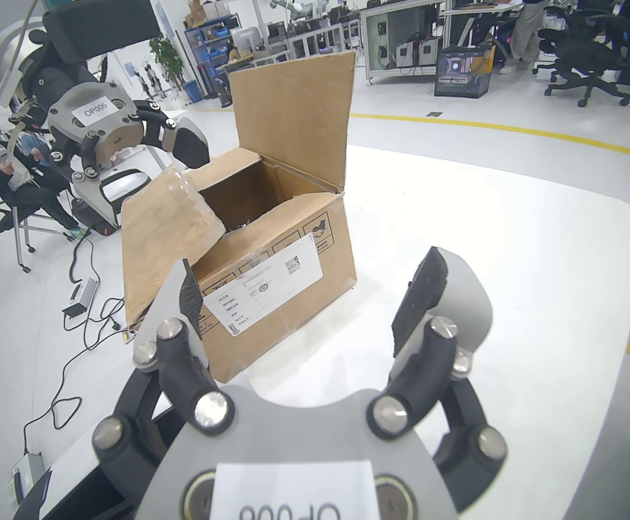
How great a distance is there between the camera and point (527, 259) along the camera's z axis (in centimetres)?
31.8

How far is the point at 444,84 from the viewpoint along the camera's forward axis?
244.5cm

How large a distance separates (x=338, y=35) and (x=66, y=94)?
614.1 cm

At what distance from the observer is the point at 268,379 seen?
0.301 metres

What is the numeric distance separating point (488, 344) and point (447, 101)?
3.075 meters

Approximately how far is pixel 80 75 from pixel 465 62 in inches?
130.26

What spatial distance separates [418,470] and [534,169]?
2090mm

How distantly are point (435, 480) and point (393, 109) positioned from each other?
3231 millimetres

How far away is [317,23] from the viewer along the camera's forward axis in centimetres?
433.7

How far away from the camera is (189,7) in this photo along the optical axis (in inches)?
172.14

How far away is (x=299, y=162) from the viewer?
1.005 feet

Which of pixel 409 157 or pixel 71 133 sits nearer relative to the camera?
pixel 71 133

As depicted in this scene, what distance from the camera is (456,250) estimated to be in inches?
14.19

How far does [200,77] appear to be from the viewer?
5.390 metres

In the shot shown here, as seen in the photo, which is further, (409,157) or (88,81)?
(409,157)

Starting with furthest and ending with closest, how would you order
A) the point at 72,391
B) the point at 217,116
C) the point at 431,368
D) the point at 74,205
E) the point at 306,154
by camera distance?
the point at 217,116 > the point at 74,205 > the point at 72,391 > the point at 306,154 > the point at 431,368

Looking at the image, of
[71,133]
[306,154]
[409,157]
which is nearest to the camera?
[71,133]

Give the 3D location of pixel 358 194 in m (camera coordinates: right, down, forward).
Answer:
(0.119, -0.138, 0.522)

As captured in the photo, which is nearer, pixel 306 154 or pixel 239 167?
pixel 306 154

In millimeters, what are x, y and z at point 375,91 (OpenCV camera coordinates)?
(998, -2336, 3175)

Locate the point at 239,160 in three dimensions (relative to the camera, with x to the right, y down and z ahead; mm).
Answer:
(-108, -160, 387)

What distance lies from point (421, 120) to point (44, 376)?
340.6cm

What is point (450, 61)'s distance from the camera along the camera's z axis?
229.8 cm
